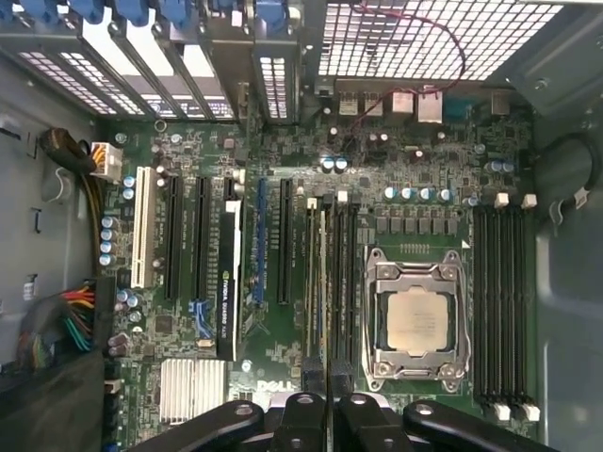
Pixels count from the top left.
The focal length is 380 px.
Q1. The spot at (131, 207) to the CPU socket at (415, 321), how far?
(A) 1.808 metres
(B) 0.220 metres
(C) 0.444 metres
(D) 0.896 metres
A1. (B)

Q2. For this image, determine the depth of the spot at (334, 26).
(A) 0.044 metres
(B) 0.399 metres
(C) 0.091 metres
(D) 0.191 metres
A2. (D)

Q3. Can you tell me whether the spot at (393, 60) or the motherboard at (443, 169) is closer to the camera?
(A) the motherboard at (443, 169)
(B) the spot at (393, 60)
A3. (B)

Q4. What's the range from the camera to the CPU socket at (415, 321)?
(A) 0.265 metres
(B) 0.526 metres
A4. (A)

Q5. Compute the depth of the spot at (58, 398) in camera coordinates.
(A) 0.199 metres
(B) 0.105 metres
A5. (A)

